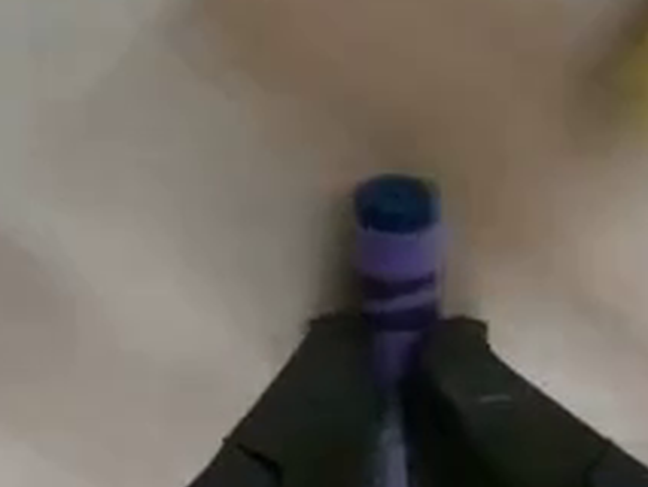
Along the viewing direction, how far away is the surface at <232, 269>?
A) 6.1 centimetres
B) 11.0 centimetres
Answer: B) 11.0 centimetres
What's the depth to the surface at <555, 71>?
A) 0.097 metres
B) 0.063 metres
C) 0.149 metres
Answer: A) 0.097 metres
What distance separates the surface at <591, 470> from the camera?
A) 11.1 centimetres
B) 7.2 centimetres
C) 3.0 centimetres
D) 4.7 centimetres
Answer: B) 7.2 centimetres
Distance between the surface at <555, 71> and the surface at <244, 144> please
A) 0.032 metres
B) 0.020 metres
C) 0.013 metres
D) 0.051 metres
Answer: A) 0.032 metres
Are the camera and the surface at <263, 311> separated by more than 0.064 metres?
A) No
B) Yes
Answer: B) Yes
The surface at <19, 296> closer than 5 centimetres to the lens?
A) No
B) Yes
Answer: A) No
